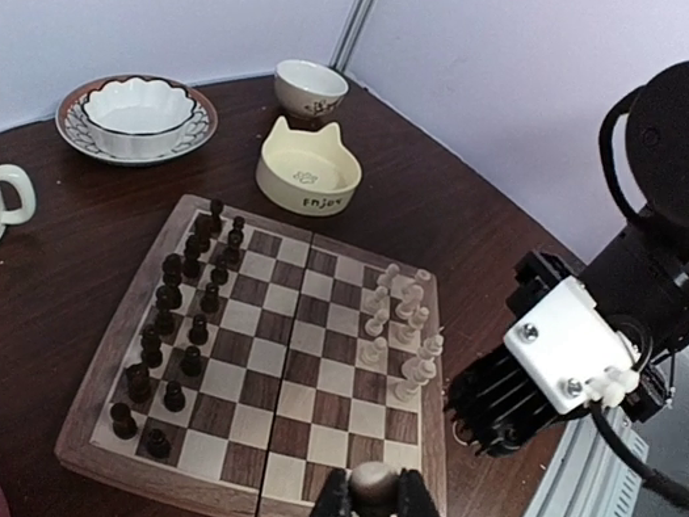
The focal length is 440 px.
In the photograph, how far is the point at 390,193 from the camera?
611 mm

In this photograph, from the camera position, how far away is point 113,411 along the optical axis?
24.2cm

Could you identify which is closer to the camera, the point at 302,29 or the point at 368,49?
the point at 302,29

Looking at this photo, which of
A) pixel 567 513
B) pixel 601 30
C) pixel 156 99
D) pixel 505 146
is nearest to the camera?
pixel 567 513

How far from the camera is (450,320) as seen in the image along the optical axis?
47.8 cm

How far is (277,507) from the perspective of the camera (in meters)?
0.264

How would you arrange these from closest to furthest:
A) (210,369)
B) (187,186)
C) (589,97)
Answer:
1. (210,369)
2. (187,186)
3. (589,97)

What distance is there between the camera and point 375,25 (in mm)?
839

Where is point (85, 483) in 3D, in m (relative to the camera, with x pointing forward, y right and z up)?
(0.247, -0.183, -0.156)

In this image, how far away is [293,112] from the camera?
0.652m

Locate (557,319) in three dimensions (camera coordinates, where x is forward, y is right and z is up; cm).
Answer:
(14.8, 7.8, -2.2)

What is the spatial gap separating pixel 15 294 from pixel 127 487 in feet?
0.665

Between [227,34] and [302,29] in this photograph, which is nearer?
[227,34]

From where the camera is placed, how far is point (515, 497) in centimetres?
34.6

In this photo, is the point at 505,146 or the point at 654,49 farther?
the point at 505,146

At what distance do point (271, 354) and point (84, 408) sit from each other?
0.500 feet

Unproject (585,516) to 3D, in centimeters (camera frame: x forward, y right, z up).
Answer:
(34.3, 23.8, -25.9)

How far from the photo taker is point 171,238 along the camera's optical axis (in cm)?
39.4

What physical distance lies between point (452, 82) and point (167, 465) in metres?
0.782

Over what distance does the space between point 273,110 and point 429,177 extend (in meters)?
0.268

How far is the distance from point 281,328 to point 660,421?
1.712 feet

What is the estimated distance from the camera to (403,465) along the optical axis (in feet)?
1.038

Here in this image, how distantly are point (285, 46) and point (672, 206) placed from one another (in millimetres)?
793
